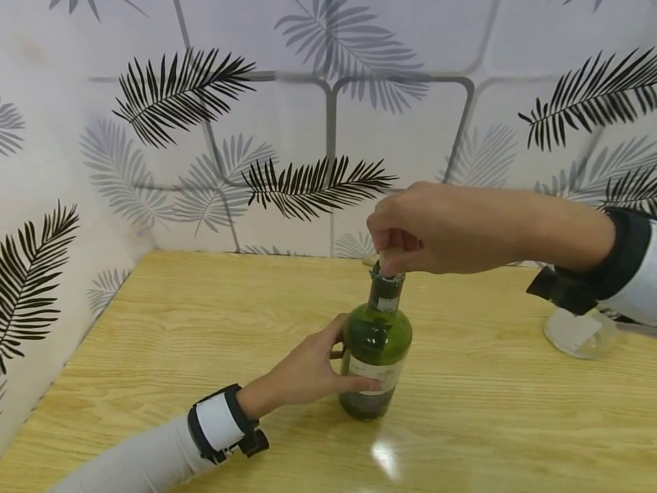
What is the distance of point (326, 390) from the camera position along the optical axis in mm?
382

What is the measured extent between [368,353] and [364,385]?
0.148ft

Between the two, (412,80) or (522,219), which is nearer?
(522,219)

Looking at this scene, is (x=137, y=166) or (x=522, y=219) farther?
(x=137, y=166)

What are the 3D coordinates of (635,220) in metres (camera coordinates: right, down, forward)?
(0.161, -0.015, 0.192)

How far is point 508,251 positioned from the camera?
0.214m

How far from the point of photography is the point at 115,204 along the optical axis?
25.27 inches

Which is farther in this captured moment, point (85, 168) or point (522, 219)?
point (85, 168)

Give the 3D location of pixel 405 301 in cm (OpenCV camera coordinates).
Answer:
(14.5, 11.6, 67.2)

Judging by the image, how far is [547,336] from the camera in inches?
23.46

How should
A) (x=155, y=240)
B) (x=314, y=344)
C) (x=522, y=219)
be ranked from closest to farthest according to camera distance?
(x=522, y=219)
(x=314, y=344)
(x=155, y=240)

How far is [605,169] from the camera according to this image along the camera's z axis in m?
0.563

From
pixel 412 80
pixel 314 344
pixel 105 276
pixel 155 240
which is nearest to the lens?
pixel 314 344

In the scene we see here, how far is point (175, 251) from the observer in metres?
0.758

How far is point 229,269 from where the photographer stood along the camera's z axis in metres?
0.730

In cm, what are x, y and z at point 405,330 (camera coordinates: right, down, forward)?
(8.0, 9.7, 37.4)

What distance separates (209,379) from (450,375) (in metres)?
0.366

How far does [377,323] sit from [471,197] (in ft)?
0.622

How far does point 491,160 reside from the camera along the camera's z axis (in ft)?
1.828

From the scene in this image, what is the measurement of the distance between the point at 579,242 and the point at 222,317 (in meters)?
0.559

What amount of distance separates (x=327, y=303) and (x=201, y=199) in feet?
1.033

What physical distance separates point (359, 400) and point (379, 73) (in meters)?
0.469

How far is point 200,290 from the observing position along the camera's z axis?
0.683 metres
